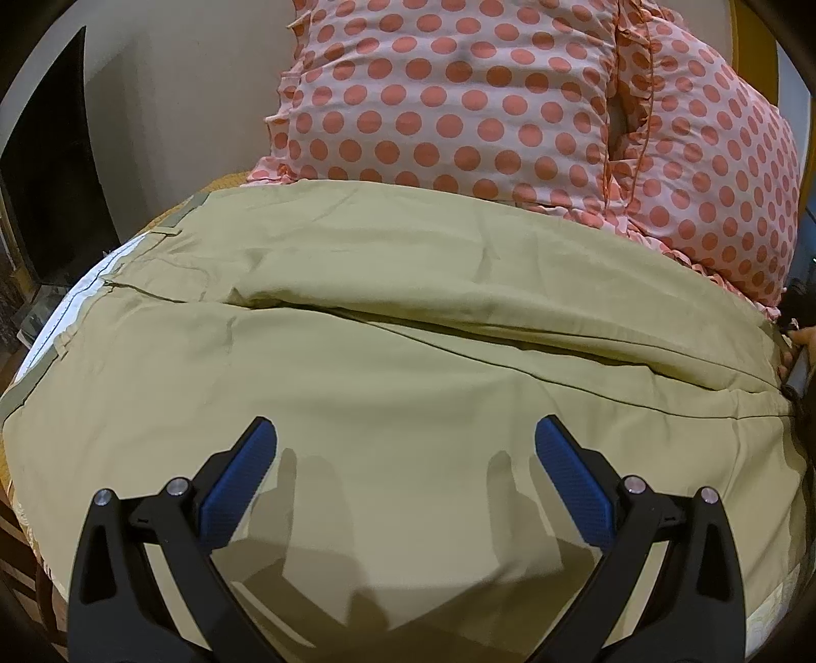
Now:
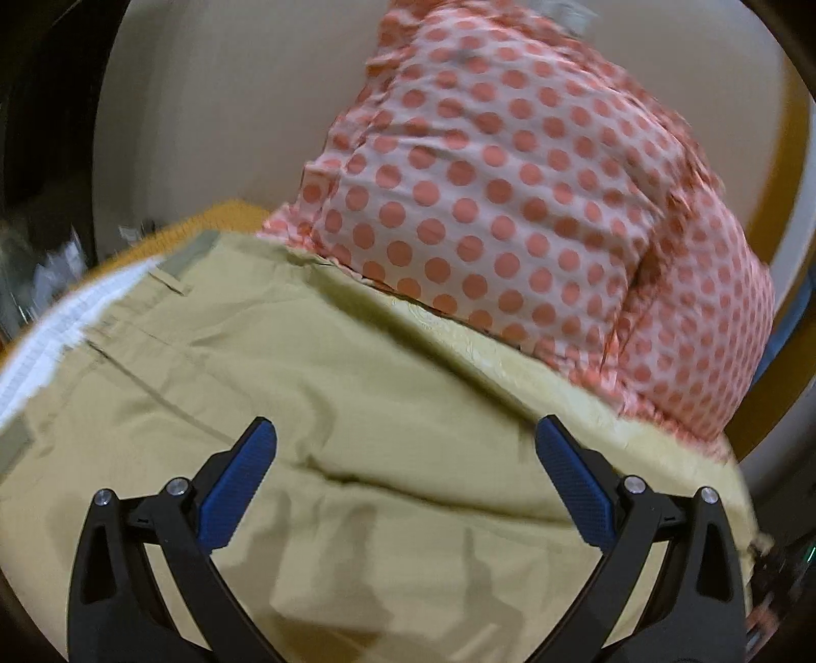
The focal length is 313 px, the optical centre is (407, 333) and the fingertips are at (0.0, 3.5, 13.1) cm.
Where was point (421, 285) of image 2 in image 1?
[379, 172]
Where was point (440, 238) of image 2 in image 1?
[379, 124]
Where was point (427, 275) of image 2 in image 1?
[380, 160]
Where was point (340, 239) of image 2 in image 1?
[303, 161]
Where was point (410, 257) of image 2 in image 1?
[360, 150]
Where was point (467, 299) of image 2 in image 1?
[424, 168]
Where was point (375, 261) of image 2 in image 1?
[335, 166]
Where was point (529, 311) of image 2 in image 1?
[490, 162]
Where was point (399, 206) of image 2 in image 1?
[336, 114]
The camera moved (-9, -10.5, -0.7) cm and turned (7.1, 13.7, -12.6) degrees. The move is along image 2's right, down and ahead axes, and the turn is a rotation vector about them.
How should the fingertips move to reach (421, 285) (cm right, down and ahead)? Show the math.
Same point in image 1: (379, 172)
Lens distortion: large, but it has little effect on this depth
Corrected for the turn = (379, 172) rotated by (-7.1, -13.7, 12.6) degrees = (337, 203)
Parallax in x = 337 − 421 = -84 px
Pixels from centre = 337 − 407 = -70 px
Depth = (focal length × move right − pixels from centre × move ahead) / parallax = (313 × (-9) − (-70) × (-0.7)) / (-84) = (-2817 − 49) / (-84) = -2866 / (-84) = 34.1 cm
Right of the camera = (x − centre x) × depth / focal length = (421 − 407) × 34.1 / 313 = 1.5 cm
Down from the camera = (y − centre y) × depth / focal length = (285 − 333) × 34.1 / 313 = -5.2 cm
From the fingertips = (right, down, depth) − fingertips = (1.5, -5.2, 34.1) − (0.0, 3.5, 13.1) = (1.5, -8.7, 21.0) cm
Between the fingers? no
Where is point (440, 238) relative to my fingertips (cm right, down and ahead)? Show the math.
Same point in image 1: (379, 124)
Lens distortion: large, but it has little effect on this depth
Corrected for the turn = (379, 124) rotated by (-7.1, -13.7, 12.6) degrees = (347, 161)
Parallax in x = 347 − 440 = -93 px
Pixels from centre = 347 − 407 = -60 px
Depth = (focal length × move right − pixels from centre × move ahead) / parallax = (313 × (-9) − (-60) × (-0.7)) / (-93) = (-2817 − 42) / (-93) = -2859 / (-93) = 30.7 cm
Right of the camera ≈ 3.5 cm
Down from the camera ≈ -9.7 cm
From the fingertips = (right, down, depth) − fingertips = (3.5, -9.7, 30.7) − (0.0, 3.5, 13.1) = (3.5, -13.2, 17.6) cm
Between the fingers? no
